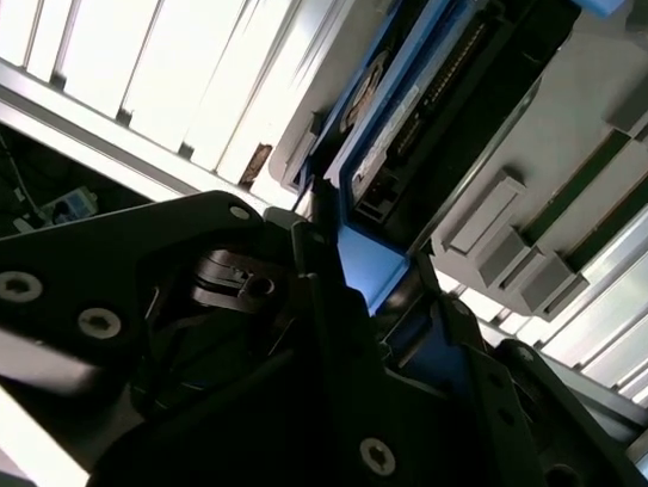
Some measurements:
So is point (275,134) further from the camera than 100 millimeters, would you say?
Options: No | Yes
Yes
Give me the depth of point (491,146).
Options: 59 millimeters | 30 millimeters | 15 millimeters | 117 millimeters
117 millimeters
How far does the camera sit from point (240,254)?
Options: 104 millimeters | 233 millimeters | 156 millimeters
104 millimeters
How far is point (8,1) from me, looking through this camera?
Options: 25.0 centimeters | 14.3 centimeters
25.0 centimeters
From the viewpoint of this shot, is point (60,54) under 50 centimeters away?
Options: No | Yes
Yes
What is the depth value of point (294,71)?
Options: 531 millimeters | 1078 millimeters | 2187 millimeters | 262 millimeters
262 millimeters
